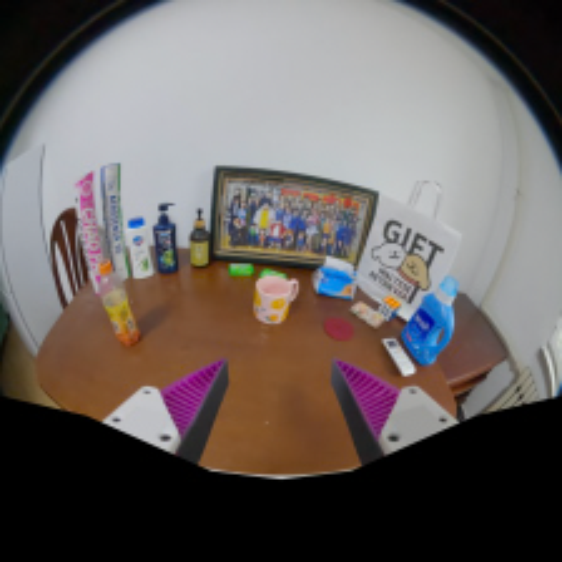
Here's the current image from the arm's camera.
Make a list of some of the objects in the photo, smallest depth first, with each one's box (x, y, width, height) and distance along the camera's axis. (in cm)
1. orange drink bottle: [98, 261, 42, 85]; 34.9 cm
2. blue detergent bottle: [401, 276, 58, 90]; 47.7 cm
3. white remote control: [381, 339, 35, 37]; 48.9 cm
4. pink mug: [253, 276, 46, 48]; 52.7 cm
5. white shampoo bottle: [125, 218, 31, 60]; 56.4 cm
6. red round coaster: [324, 319, 30, 22]; 59.5 cm
7. white gift bag: [359, 181, 103, 138]; 61.1 cm
8. dark blue pump bottle: [153, 203, 25, 70]; 61.1 cm
9. blue tissue pack: [314, 266, 42, 33]; 69.9 cm
10. green box: [228, 263, 25, 13]; 74.1 cm
11. framed group photo: [211, 166, 168, 102]; 76.7 cm

